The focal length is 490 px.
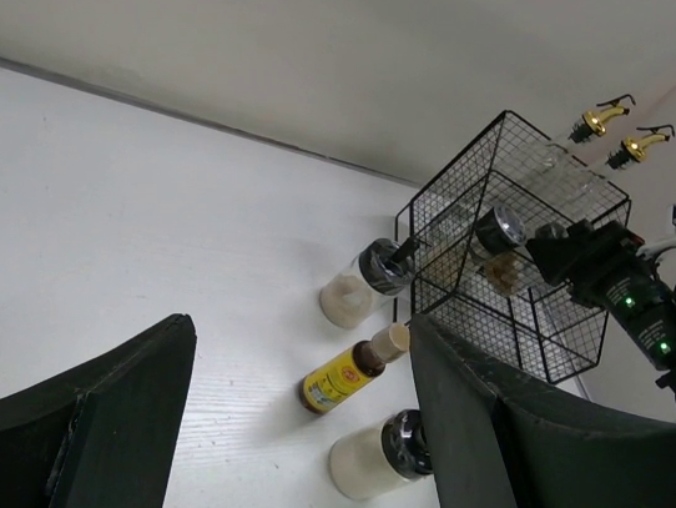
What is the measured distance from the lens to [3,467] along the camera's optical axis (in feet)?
0.186

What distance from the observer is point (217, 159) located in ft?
2.097

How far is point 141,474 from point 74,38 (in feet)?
1.949

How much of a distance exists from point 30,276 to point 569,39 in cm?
75.7

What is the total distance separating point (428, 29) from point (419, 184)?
29.4 cm

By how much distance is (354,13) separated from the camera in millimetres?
609

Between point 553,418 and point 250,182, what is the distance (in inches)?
23.98

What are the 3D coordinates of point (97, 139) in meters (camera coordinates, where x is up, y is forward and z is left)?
(0.131, 0.547, 0.273)

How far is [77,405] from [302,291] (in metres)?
0.517

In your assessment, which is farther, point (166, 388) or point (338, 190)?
point (338, 190)

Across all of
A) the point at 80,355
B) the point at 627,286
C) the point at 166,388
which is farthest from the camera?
the point at 627,286

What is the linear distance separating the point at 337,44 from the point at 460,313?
0.418 metres

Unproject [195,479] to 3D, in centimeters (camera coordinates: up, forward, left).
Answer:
(-19.4, 40.7, 12.3)

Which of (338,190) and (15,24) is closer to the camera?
(15,24)

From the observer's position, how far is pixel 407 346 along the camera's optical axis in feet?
1.381

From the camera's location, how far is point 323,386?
0.480 metres

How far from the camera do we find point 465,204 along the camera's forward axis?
2.138ft

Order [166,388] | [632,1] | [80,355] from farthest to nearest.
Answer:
[632,1], [80,355], [166,388]

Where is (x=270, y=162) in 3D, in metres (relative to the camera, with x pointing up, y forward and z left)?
(0.129, 0.694, 0.097)

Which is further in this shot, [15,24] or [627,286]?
[15,24]

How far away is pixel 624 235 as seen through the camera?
0.511 meters

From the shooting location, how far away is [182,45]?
58.8 centimetres

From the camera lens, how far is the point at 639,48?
0.771 metres
